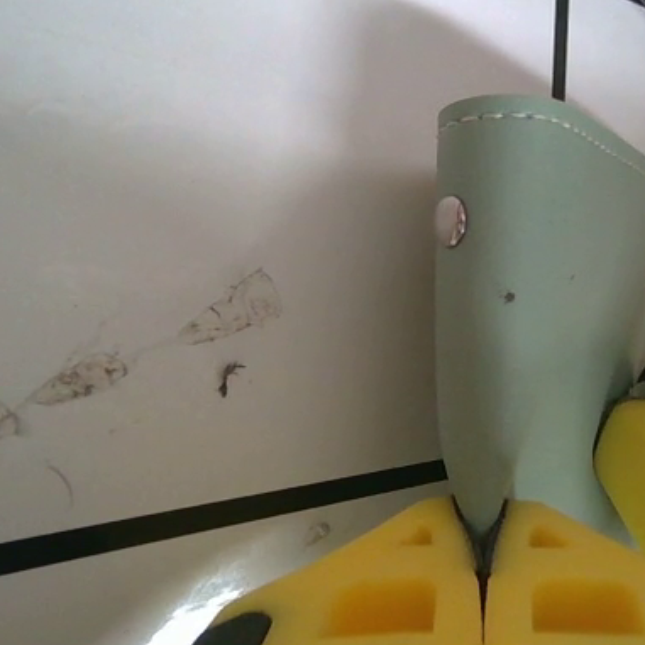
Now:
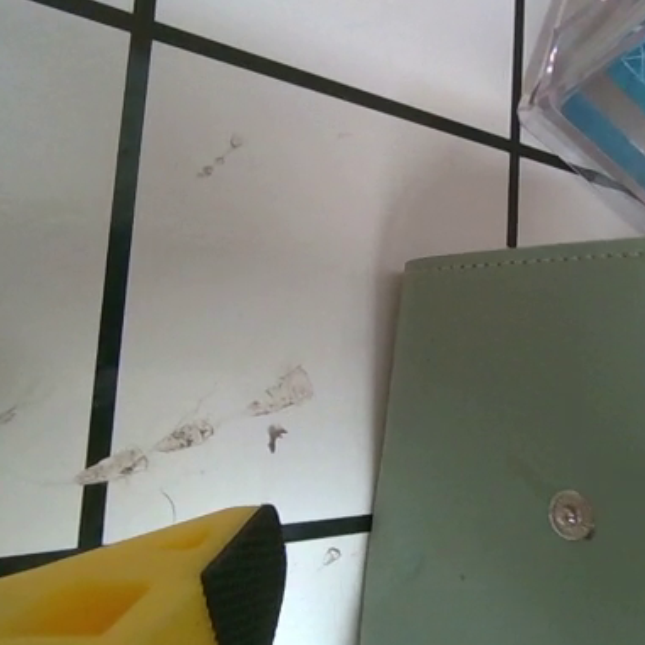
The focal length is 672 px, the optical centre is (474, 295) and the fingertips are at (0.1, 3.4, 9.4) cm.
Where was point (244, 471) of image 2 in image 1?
[181, 427]
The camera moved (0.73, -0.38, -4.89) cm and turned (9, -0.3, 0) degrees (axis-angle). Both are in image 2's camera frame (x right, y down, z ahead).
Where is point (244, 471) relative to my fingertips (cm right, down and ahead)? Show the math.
Match in image 1: (181, 427)
Lens distortion: small
With the camera's turn undone = (181, 427) rotated by (-9, 0.3, 0) degrees = (172, 541)
Disparity in x = 172 - 244 = -72 px
Pixels from centre = 172 - 474 = -302 px
Depth = (focal length * move right - pixels from centre * move ahead) / disparity = (672 * 0.73 - (-302) * (-4.89)) / (-72) = (490.56 - 1476.78) / (-72) = -986.22 / (-72) = 13.7 cm
Right of the camera = (x - centre x) * depth / focal length = (244 - 474) * 13.7 / 672 = -4.7 cm
Down from the camera = (y - centre y) * depth / focal length = (471 - 295) * 13.7 / 672 = 3.6 cm
Offset = (right, down, depth) - fingertips = (-4.7, 3.6, 13.7) - (0.1, 3.4, 9.4) = (-4.8, 0.2, 4.3) cm
Between the fingers? no
